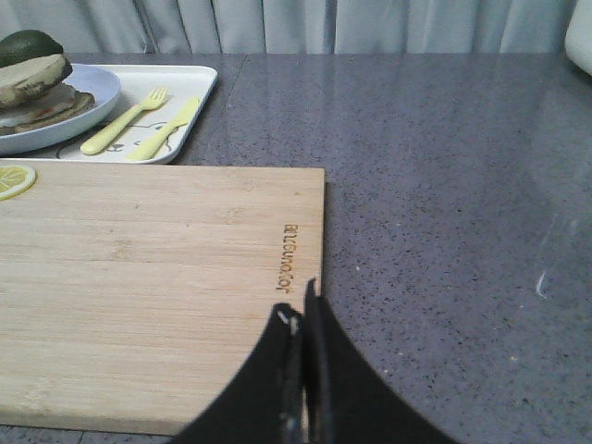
- closest to lens, the spot at x=305, y=269 or the spot at x=564, y=228: the spot at x=305, y=269
- closest to lens, the spot at x=62, y=320 or the spot at x=16, y=46: the spot at x=62, y=320
- closest to lens, the spot at x=476, y=99 or the spot at x=246, y=72: the spot at x=476, y=99
- the spot at x=32, y=318 camera range: 27.7 cm
- direct distance the spot at x=62, y=320–the spot at x=16, y=46: 46.2 cm
